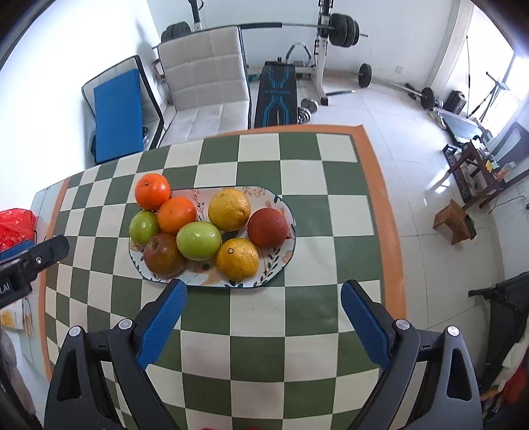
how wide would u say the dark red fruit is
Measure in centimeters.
5.3
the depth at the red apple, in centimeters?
24.5
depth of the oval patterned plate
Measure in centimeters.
28.0
